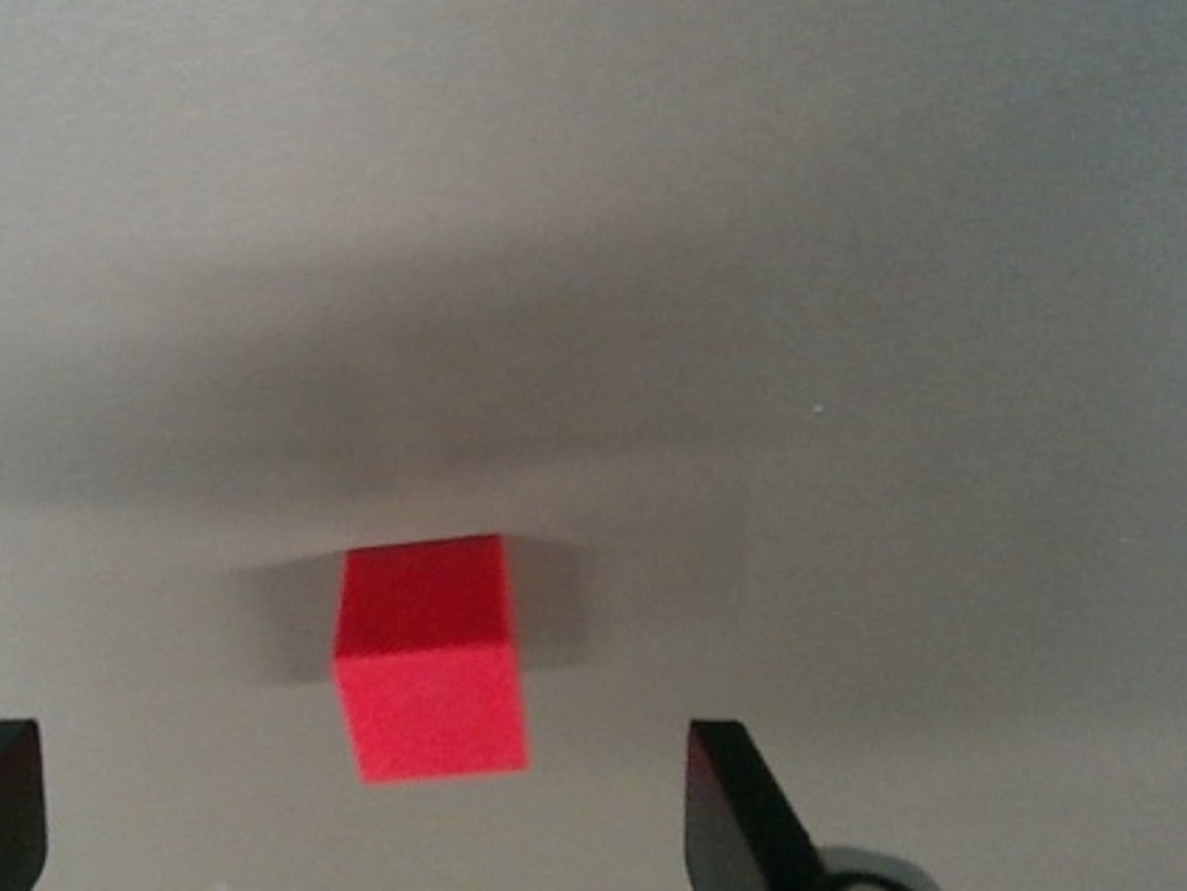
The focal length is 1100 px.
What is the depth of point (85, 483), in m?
0.227
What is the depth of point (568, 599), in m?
0.237
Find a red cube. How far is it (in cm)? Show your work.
Pixel: (432, 661)
Endpoints: (414, 545), (438, 778)
Size in pixels = sqrt((438 - 414)**2 + (778 - 545)**2) = 234 px
Physical size ~ 4.6 cm
Depth = focal length * physical size / size in pixels = 1100 * 4.6 / 234 = 21.6 cm
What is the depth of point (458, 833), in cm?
27.0
